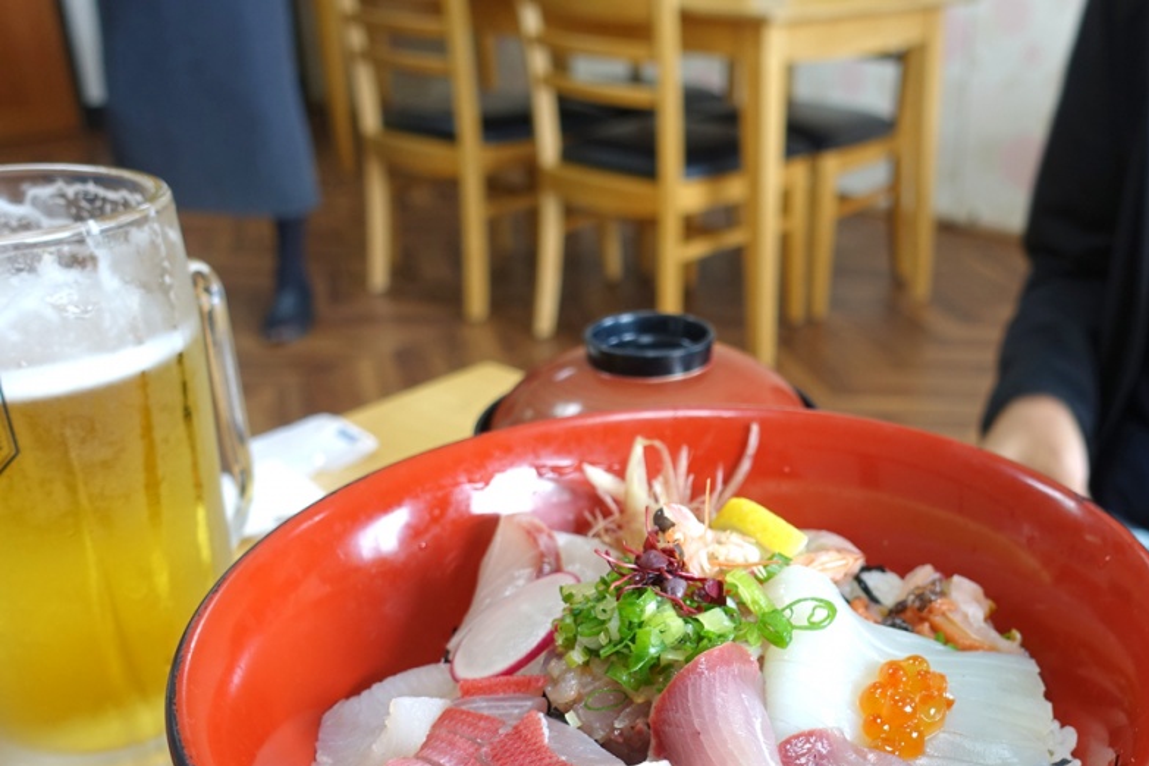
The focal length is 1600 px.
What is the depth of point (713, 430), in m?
0.38
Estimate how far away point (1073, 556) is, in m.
0.34
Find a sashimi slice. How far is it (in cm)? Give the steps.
Pixel: (972, 688)
Endpoints: (766, 592), (1063, 759)
Size in the image = √((1063 - 766)² + (759 - 592)²) = 341 px
True size ≈ 6.9 cm
Distance from the camera = focal length × true size / size in the image = 1600 × 6.9 / 341 = 32.4 cm
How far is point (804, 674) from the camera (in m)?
0.32
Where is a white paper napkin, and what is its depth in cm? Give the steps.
Pixel: (298, 465)
Endpoints: (244, 531), (349, 421)
Size in the image = √((349 - 244)² + (531 - 421)²) = 152 px
True size ≈ 4.9 cm
Distance from the camera = focal length × true size / size in the image = 1600 × 4.9 / 152 = 51.6 cm
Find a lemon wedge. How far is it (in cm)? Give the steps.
Pixel: (760, 526)
Endpoints: (721, 508), (804, 546)
Size in the image = √((804 - 721)² + (546 - 508)²) = 91 px
True size ≈ 2.1 cm
Distance from the camera = focal length × true size / size in the image = 1600 × 2.1 / 91 = 36.9 cm
